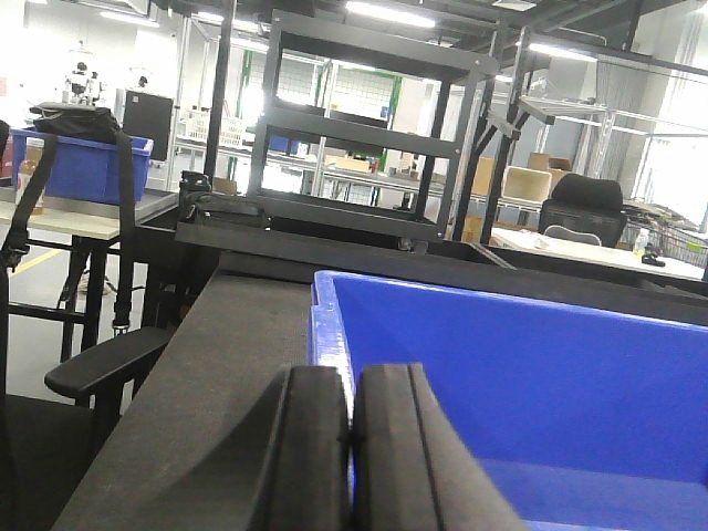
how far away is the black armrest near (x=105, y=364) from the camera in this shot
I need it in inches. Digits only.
34
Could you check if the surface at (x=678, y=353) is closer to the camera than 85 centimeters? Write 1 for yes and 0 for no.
1
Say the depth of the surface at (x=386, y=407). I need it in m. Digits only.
0.09
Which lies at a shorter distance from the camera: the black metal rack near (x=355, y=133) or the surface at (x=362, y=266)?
surface at (x=362, y=266)
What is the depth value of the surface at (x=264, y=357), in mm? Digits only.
730
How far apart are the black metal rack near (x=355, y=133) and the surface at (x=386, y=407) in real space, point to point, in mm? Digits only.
1732
